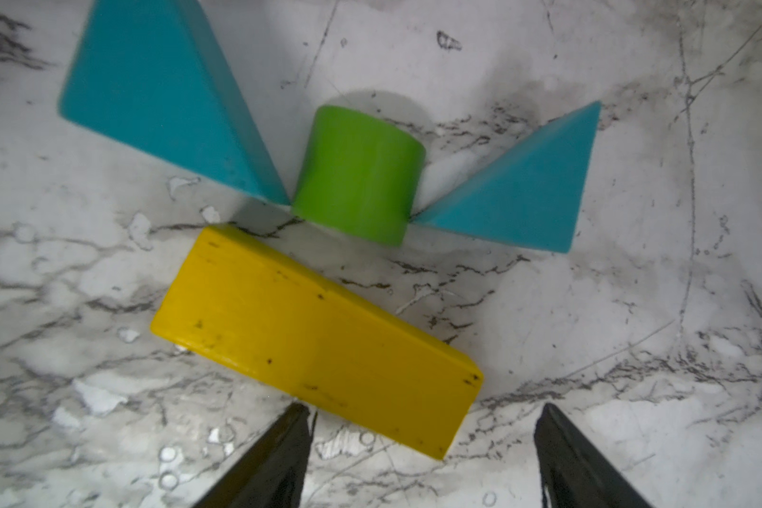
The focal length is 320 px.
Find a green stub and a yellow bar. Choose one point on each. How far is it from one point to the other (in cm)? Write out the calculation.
Green stub: pixel (366, 159), depth ≈ 8.6 cm
Yellow bar: pixel (248, 309), depth ≈ 8.3 cm
Gap across the image ≈ 4.8 cm
Depth gap = 8.6 − 8.3 = 0.3 cm
Distance = √(gap across the image² + depth gap²) = √(4.8² + 0.3²) = 4.8 cm
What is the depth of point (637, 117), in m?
0.123
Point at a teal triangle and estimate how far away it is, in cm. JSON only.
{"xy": [150, 90], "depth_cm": 6.5}
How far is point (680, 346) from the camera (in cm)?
13.4
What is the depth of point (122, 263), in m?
0.090
